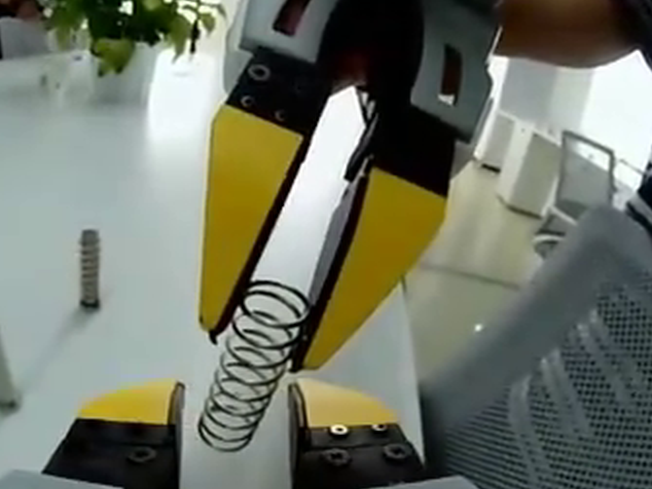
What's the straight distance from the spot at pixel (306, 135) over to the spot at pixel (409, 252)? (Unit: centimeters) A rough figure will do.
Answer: 3
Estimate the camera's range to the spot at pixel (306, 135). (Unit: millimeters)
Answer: 91
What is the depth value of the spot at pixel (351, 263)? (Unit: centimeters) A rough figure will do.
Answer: 9
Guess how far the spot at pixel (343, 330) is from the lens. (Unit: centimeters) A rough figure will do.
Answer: 9
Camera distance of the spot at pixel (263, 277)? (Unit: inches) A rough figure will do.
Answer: 13
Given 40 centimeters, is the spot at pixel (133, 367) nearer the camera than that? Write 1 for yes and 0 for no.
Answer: 1
